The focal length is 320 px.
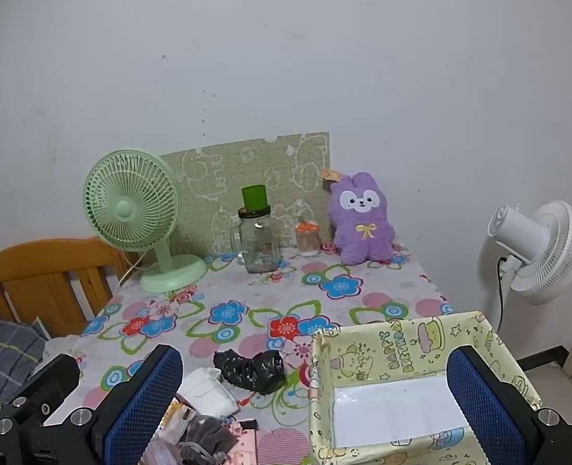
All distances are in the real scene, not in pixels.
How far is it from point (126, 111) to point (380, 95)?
64.8cm

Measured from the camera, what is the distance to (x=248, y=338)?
48.8 cm

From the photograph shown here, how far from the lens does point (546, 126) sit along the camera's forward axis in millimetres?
690

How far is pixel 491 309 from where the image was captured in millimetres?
895

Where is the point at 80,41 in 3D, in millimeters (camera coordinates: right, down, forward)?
(-594, -550, 649)

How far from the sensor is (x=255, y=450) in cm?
27.9

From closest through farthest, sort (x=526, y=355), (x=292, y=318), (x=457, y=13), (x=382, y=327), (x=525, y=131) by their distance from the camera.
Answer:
(x=382, y=327)
(x=292, y=318)
(x=457, y=13)
(x=525, y=131)
(x=526, y=355)

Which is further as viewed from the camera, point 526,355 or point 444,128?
point 526,355

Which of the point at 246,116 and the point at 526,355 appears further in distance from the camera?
the point at 526,355

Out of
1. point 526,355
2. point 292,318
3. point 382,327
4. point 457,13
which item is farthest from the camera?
point 526,355

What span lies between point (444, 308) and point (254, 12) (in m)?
0.771

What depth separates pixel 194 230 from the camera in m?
0.831

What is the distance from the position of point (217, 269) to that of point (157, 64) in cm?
54.6

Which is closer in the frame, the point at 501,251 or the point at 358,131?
the point at 358,131

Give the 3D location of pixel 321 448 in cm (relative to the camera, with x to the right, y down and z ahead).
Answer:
(2.2, 15.3, 19.0)

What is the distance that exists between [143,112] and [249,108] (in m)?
0.281

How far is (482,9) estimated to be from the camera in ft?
1.959

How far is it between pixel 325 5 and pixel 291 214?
548mm

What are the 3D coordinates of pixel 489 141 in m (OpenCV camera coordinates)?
(0.549, -0.262, 0.725)

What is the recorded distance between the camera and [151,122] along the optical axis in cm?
73.9

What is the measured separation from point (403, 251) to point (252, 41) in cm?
62.6

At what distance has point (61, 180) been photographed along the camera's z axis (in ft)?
2.562

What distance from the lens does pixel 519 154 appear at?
72.7 cm
